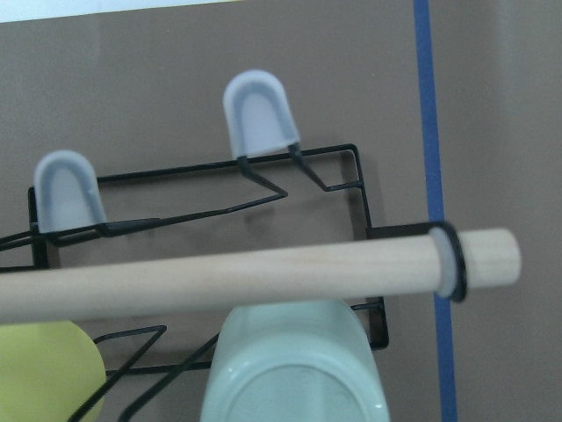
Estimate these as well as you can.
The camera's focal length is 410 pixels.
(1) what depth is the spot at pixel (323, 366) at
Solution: ~12 centimetres
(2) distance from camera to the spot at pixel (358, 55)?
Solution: ~28 centimetres
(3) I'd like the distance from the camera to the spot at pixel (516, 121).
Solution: ~27 centimetres
